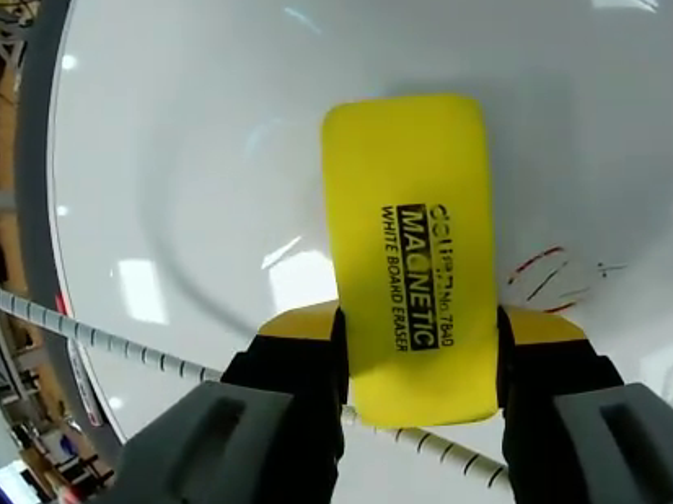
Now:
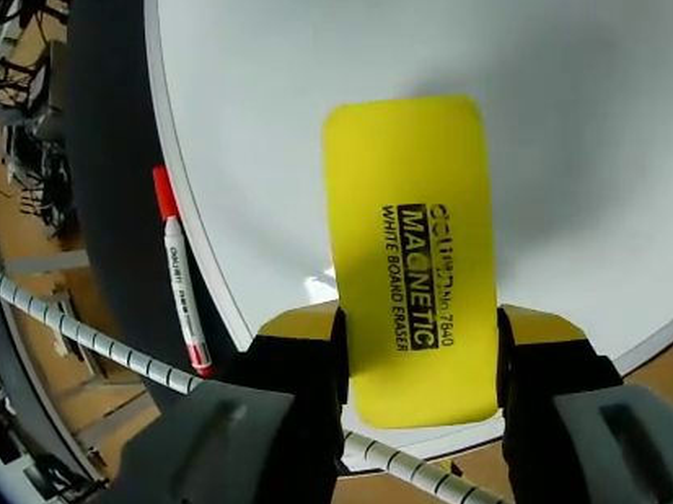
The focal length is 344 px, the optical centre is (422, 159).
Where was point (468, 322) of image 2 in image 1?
moved
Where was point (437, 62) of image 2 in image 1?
hidden
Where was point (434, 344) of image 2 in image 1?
moved
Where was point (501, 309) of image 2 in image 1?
on the gripper
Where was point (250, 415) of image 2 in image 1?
on the gripper
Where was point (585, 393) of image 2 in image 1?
on the gripper
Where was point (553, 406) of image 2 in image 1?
on the gripper
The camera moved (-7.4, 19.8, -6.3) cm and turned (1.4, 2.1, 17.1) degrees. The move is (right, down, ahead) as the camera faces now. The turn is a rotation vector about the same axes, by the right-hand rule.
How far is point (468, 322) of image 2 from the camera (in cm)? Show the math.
In image 1: it moved, so can't triangulate
Depth ≈ 9.4 cm
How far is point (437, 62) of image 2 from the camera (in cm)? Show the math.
In image 1: hidden, so can't triangulate
Depth ≈ 18.4 cm
